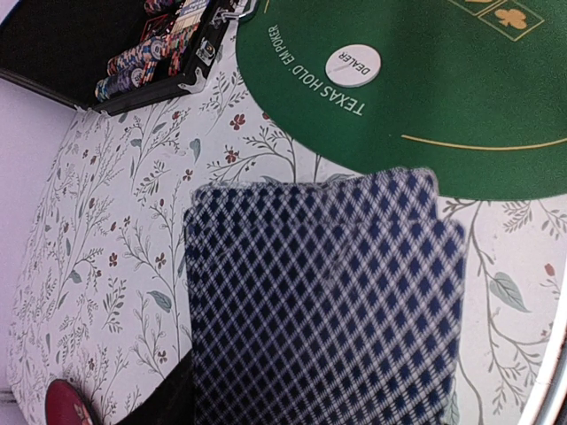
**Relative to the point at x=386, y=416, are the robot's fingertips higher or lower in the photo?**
higher

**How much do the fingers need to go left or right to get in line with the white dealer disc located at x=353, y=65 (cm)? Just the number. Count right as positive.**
5.9

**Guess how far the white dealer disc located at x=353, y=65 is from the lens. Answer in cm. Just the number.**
22.8

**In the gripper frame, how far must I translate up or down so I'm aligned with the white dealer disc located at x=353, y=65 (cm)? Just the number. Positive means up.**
9.7

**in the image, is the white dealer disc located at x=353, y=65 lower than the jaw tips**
no

